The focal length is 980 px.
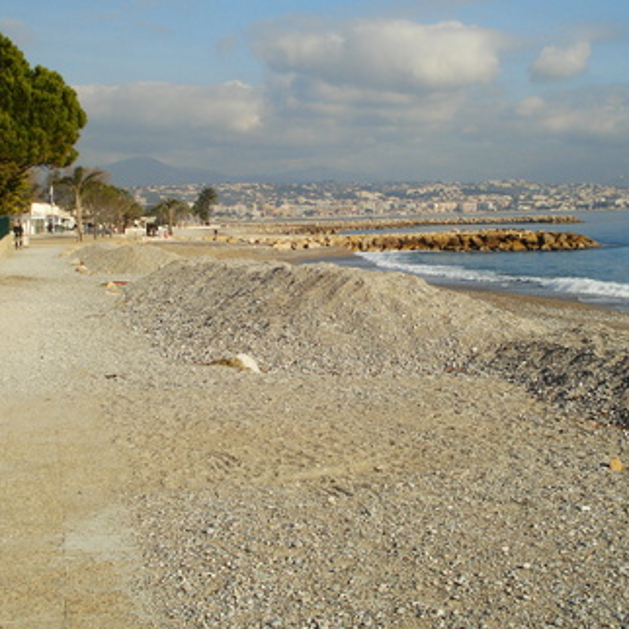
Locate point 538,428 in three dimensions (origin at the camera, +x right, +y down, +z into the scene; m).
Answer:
(2.19, 1.11, 9.67)

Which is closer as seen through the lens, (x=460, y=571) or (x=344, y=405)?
(x=460, y=571)

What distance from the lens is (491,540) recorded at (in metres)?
6.13

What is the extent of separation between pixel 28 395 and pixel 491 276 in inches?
1390

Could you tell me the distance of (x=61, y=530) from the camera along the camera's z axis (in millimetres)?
6259

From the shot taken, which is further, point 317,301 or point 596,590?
point 317,301

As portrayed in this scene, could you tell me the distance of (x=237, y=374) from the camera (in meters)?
12.7

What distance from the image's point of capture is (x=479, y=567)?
5621mm

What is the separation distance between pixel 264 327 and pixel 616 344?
578 centimetres

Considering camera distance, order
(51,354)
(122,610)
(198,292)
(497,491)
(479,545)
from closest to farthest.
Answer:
(122,610) → (479,545) → (497,491) → (51,354) → (198,292)

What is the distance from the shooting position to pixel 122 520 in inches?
256

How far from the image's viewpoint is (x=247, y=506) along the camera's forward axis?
6820 mm

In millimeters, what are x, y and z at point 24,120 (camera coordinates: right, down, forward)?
(-10858, -7269, 36069)

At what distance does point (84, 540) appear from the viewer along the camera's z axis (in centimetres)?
607

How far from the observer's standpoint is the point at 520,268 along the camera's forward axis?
50.6m

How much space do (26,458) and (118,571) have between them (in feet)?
9.77

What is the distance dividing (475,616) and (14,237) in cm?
5921

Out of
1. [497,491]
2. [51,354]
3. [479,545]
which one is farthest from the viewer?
[51,354]

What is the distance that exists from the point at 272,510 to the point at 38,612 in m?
2.14

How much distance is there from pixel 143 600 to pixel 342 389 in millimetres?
6804

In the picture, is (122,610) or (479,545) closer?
(122,610)

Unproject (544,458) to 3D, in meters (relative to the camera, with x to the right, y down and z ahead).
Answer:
(1.96, 1.22, 8.41)

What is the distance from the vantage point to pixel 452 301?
17.3 meters
